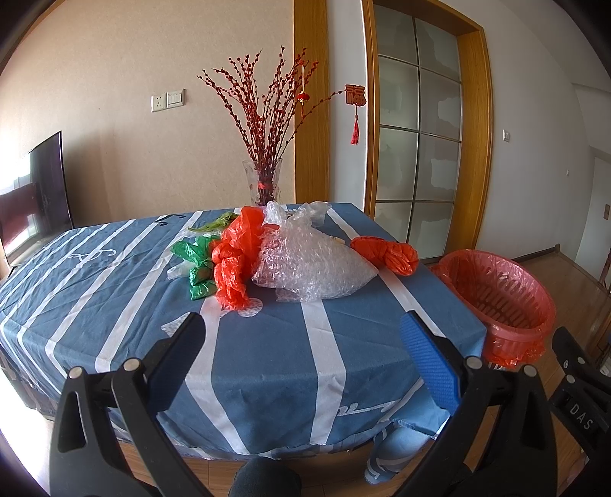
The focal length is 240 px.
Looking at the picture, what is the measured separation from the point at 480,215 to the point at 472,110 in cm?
79.3

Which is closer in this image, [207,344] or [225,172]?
[207,344]

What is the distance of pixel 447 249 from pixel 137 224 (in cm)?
207.1

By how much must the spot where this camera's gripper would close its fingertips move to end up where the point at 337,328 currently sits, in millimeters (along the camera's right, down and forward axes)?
(38, 55, 125)

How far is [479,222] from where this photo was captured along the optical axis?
1.37 meters

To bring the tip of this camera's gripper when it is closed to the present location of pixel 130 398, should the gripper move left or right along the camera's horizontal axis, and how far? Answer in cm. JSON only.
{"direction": "left", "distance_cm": 5.1}

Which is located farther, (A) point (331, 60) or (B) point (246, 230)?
(A) point (331, 60)

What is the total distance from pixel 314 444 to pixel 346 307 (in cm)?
25.7

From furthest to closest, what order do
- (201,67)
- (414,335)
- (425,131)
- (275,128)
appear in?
(425,131), (201,67), (275,128), (414,335)

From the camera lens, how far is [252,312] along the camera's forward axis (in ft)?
0.92

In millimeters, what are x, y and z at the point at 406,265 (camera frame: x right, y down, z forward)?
(150, 23, 321)

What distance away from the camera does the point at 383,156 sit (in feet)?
4.47

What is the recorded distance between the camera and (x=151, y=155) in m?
0.88

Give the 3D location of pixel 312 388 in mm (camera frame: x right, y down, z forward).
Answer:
(9, 136, 201)

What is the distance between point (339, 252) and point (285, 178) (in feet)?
2.76

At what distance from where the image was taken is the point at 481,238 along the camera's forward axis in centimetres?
146.1

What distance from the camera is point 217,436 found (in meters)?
0.23

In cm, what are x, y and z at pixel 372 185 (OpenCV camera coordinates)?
(34.2, -32.2, 111.4)

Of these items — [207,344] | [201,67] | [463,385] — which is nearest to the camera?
[463,385]

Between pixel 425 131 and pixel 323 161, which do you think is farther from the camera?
pixel 425 131

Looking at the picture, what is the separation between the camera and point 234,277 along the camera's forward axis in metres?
0.27

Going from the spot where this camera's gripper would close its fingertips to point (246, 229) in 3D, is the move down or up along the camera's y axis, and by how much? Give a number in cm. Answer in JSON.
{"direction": "up", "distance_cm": 5.9}

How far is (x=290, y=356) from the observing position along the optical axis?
0.717ft

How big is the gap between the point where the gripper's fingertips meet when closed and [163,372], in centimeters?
8.3

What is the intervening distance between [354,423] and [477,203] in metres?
1.69

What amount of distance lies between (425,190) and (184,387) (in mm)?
1765

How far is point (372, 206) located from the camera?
1.17 m
